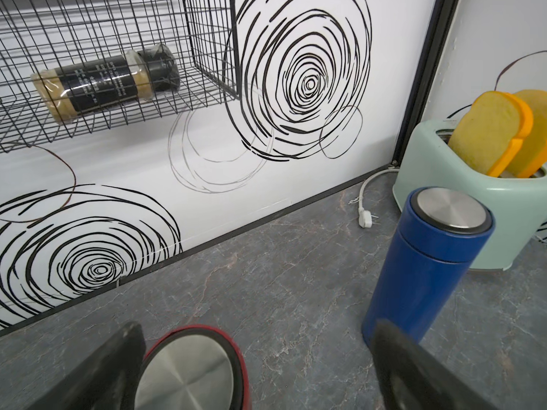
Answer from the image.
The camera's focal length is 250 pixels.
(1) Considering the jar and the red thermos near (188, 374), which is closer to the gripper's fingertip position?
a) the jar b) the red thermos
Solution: b)
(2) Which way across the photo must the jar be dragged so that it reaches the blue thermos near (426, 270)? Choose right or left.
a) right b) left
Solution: a)
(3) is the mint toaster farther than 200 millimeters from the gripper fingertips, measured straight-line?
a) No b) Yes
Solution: b)
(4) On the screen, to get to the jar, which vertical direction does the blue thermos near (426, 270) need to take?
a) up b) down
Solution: a)
